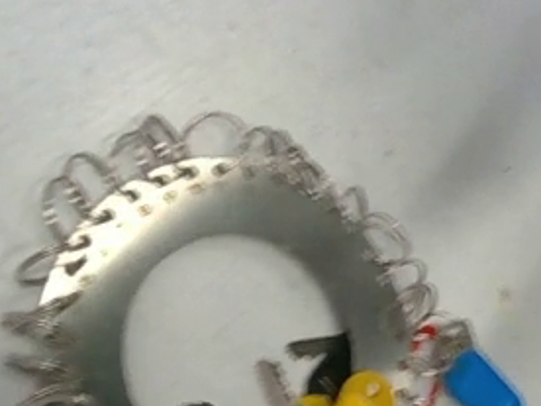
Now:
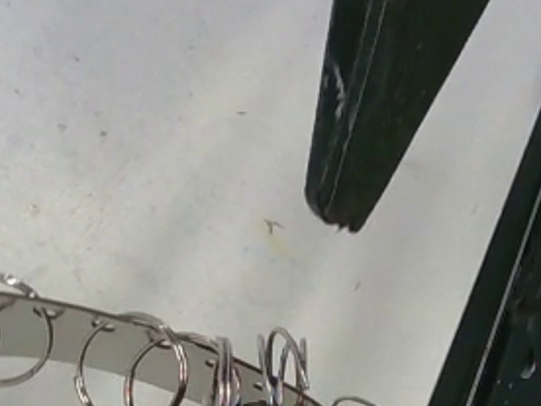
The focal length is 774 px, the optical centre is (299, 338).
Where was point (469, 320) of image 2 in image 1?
out of view
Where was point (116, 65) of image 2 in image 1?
[413, 85]
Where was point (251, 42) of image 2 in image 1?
[529, 98]
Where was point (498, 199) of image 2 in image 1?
out of view
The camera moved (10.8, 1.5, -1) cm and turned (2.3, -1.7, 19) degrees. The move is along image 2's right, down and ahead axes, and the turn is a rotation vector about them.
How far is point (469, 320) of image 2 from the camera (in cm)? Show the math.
Match in image 1: out of view, so can't triangulate
Depth by eye: about 39.9 cm
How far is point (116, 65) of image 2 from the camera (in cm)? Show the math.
Match in image 1: (413, 85)
Lens distortion: small
Without the rotation = (413, 85) rotated by (-2.3, 1.7, -19) degrees = (352, 91)
Disparity in x = 352 - 116 = 236 px
Pixels from centre = 352 - 299 = 53 px
Depth = (focal length * move right - pixels from centre * move ahead) / disparity = (774 * 10.8 - 53 * (-1)) / 236 = (8359.2 - (-53)) / 236 = 8412.2 / 236 = 35.6 cm
